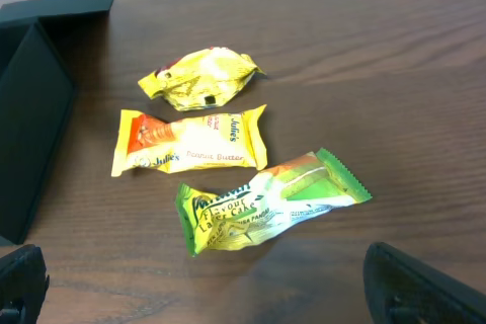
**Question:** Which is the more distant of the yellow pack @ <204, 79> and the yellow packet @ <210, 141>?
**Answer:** The yellow pack

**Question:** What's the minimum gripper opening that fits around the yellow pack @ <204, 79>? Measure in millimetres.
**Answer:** Around 51 mm

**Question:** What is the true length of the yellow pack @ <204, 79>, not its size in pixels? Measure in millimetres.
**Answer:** Around 83 mm

